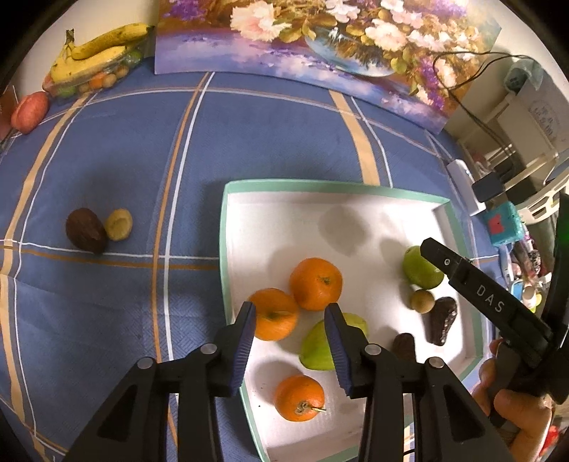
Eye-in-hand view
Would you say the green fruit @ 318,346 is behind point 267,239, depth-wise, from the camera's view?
No.
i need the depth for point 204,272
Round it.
0.15m.
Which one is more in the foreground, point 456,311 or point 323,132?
Point 456,311.
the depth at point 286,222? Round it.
0.18m.
